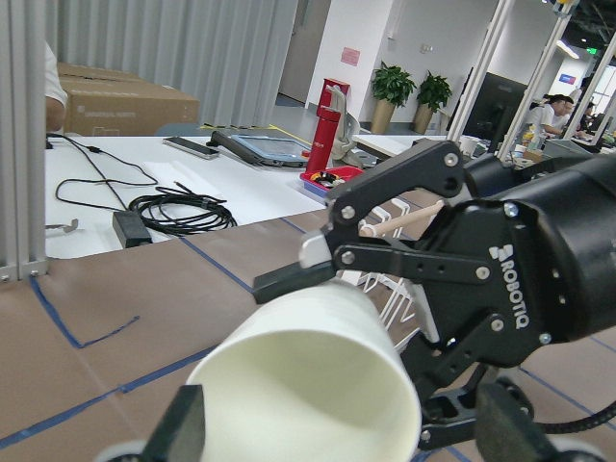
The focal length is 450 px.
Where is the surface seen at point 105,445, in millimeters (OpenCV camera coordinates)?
(-176, 183, 378)

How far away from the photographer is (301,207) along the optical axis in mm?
1190

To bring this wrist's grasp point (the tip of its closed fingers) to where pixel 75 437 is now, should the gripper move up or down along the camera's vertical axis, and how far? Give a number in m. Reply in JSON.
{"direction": "down", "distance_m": 0.117}

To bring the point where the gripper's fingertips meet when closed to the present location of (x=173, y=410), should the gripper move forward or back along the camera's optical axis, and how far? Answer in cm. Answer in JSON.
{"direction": "back", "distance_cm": 3.5}

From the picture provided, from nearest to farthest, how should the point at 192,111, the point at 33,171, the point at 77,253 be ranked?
the point at 33,171 < the point at 77,253 < the point at 192,111

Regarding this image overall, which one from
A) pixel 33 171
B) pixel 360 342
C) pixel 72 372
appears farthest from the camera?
pixel 33 171

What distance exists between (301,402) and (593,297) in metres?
0.123

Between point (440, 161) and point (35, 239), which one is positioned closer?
point (440, 161)

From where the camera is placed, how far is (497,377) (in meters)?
0.209

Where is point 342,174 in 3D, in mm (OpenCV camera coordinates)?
(97, -179, 1426)

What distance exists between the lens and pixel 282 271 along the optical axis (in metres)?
0.191

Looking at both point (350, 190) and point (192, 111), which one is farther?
point (192, 111)

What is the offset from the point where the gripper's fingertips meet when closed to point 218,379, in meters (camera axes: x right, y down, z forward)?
(-0.046, -0.004, 0.003)

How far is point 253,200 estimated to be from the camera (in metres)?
1.141

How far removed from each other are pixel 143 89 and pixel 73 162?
2.118 metres

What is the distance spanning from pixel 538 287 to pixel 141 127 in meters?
2.978

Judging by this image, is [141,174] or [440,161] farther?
[141,174]

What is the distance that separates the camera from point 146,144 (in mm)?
1293

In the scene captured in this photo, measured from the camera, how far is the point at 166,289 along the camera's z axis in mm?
595

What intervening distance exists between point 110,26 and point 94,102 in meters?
0.995

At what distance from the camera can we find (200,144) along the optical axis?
1407 millimetres

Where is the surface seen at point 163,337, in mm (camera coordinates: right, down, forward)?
(-171, 123, 513)

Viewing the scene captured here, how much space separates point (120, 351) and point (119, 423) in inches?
3.71

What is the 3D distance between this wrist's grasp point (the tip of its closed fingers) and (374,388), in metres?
0.015

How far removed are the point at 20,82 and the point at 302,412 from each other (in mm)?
437

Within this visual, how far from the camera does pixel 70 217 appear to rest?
0.835 metres

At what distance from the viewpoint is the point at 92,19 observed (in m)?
3.081
